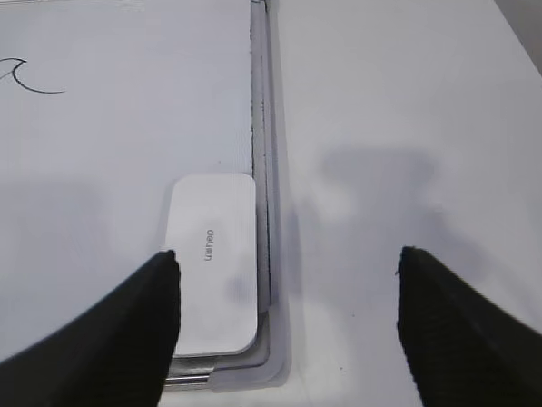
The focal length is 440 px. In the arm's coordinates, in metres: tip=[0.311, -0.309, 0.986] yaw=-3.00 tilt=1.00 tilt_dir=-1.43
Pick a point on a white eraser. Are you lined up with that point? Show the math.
White eraser: pixel (213, 260)
Spot straight below the gripper: (284, 389)
Offset right in the image ~ -0.045 m
Offset up in the image ~ 0.070 m
Image right, in the arm's axes = (cos(yaw), sin(yaw)) = (cos(-3.00), sin(-3.00)) = (-0.990, -0.141)
Image up, in the arm's axes = (-sin(yaw), cos(yaw)) = (0.141, -0.990)
Move = offset right * image right + offset up * image up = -0.045 * (-0.990, -0.141) + 0.070 * (0.141, -0.990) = (0.054, -0.063) m
New position = tip + move = (0.311, -0.309) + (0.054, -0.063) = (0.365, -0.372) m
Length of the move = sqrt(0.054**2 + (-0.063)**2) = 0.083 m
Lined up (within 0.02 m)? 0.083 >= 0.02, so no
